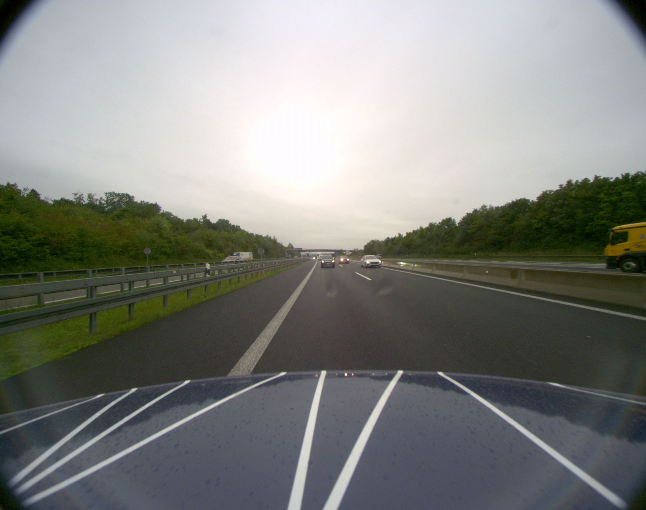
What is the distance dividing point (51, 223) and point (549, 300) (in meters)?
33.4

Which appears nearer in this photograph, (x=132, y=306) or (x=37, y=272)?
(x=132, y=306)

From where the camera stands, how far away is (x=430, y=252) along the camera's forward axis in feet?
241

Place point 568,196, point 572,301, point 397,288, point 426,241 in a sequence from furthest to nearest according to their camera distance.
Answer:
point 426,241 > point 568,196 > point 397,288 > point 572,301

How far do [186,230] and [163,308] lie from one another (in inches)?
3168

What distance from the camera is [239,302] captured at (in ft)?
27.5

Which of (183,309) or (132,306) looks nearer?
(132,306)

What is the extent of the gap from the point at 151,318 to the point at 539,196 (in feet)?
187

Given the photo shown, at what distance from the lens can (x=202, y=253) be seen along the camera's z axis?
1630 inches

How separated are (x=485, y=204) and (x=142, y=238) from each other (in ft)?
228

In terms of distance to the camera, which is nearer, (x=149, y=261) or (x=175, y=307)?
(x=175, y=307)

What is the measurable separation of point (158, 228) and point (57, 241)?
44.1ft

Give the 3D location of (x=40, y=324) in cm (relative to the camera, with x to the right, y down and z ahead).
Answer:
(-482, 113, 385)

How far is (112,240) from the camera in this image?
2502 cm

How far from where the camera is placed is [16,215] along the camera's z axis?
1666cm

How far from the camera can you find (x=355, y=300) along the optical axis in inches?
329

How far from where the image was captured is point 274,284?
1367cm

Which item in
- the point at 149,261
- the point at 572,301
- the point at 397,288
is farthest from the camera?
the point at 149,261

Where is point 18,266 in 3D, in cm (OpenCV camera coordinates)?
(-2222, 64, 1646)

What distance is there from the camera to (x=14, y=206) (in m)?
18.5

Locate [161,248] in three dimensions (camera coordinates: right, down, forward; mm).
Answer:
(-22427, -1175, 31166)

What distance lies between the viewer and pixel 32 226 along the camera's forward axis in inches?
674

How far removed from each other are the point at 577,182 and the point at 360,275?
153 feet
